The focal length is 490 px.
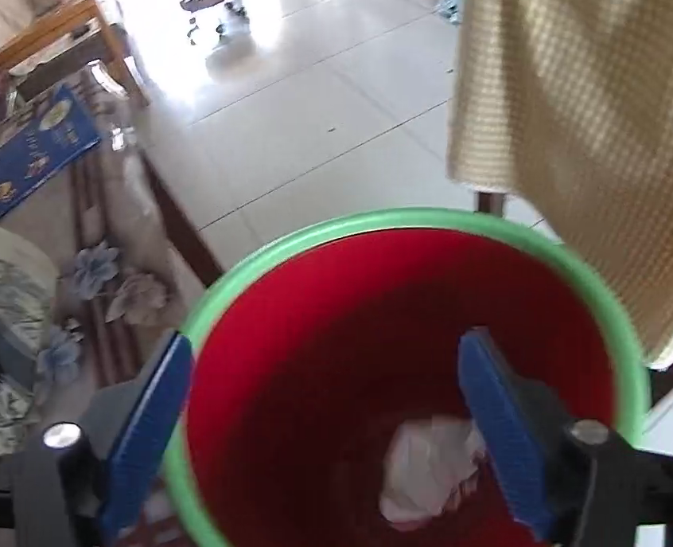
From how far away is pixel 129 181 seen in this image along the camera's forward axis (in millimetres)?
482

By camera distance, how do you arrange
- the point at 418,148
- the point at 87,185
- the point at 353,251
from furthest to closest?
the point at 418,148 > the point at 87,185 > the point at 353,251

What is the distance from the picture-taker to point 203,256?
106.5 cm

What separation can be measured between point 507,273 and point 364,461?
0.615ft

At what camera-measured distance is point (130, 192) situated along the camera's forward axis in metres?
0.467

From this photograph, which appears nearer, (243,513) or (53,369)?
(243,513)

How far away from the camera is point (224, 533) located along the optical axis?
0.674 ft

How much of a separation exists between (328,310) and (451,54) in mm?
1690

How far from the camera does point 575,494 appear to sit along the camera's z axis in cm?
6.9

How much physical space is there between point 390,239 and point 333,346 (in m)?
0.100

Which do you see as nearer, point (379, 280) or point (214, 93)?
point (379, 280)

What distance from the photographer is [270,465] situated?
1.038ft

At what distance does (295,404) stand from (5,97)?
1.848 meters

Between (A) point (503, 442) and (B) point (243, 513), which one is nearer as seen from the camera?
(A) point (503, 442)

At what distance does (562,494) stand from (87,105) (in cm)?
68.4

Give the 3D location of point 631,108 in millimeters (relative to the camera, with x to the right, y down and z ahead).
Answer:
(254, -132, 346)

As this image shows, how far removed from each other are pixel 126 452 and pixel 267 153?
5.261ft

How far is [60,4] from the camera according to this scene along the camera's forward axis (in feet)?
7.867

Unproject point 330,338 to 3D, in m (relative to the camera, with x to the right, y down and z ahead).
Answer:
(-0.004, 0.048, 0.357)

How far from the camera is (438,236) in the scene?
11.82 inches

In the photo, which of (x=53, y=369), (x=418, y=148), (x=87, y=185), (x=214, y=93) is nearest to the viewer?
(x=53, y=369)

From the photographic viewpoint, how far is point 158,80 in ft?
7.054

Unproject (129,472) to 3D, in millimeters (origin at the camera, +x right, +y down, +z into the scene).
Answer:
(-36, 37, 77)
